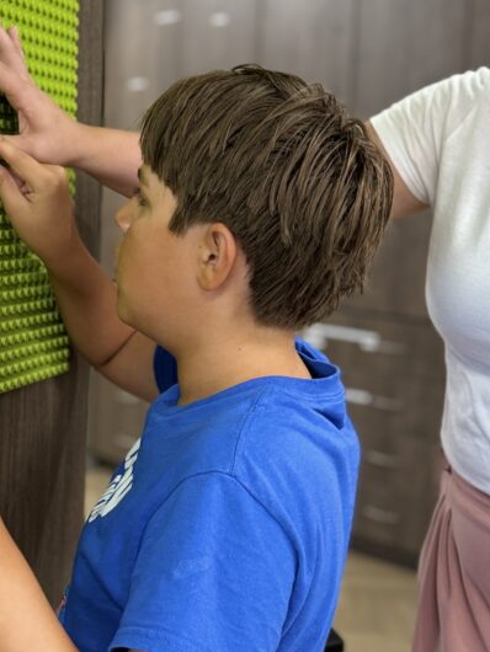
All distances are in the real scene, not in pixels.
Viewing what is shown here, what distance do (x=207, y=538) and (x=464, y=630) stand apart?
621 millimetres

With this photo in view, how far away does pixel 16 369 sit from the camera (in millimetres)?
1117

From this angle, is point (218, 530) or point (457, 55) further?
point (457, 55)

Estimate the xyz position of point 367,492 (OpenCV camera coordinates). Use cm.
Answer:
(48, 65, 422)

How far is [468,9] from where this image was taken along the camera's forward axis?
3.83m

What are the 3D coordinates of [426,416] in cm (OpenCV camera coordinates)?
(67, 34, 402)

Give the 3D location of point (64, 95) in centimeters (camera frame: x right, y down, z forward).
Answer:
(-20, -26, 119)

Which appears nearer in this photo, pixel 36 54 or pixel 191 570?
pixel 191 570

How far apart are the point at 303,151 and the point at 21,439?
19.2 inches

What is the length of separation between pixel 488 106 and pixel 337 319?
3.01 metres

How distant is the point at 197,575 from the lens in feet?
2.44

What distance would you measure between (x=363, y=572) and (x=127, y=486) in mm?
3308

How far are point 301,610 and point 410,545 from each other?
3.37m

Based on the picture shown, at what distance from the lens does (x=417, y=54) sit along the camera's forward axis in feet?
13.1

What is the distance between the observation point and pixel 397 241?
4007 millimetres

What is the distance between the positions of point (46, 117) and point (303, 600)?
529 mm

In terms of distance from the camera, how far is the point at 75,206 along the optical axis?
3.99ft

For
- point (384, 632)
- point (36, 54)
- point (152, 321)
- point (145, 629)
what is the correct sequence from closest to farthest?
point (145, 629) → point (152, 321) → point (36, 54) → point (384, 632)

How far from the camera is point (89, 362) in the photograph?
1.29 m

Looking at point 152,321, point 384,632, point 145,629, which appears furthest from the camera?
point 384,632

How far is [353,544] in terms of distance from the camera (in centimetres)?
439

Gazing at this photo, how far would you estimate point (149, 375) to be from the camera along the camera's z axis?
123 cm

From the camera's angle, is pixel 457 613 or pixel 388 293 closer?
pixel 457 613
